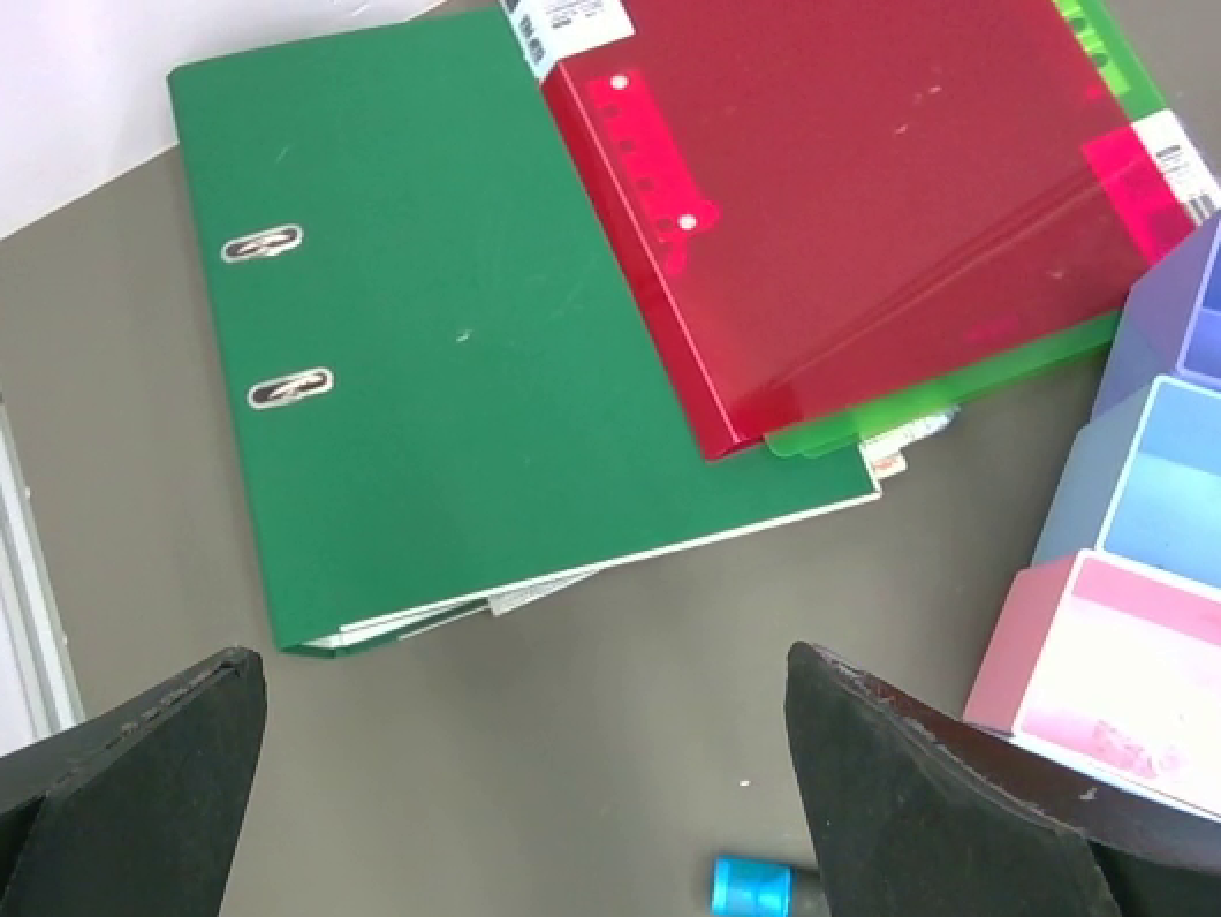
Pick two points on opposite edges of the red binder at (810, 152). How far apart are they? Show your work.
True span: about 24.7 cm
Opposite edges: (612, 240), (1074, 37)
Span in the image = sqrt((1074 - 612)^2 + (240 - 37)^2) = 505 px
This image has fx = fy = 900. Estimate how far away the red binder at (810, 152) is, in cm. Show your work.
Distance from the camera = focal length * true span / span in the image = 900 * 24.7 / 505 = 44.0 cm
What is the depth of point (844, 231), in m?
0.422
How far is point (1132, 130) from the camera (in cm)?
41.9
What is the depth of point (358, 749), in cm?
45.8
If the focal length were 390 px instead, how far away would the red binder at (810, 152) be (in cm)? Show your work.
Distance from the camera = focal length * true span / span in the image = 390 * 24.7 / 505 = 19.1 cm
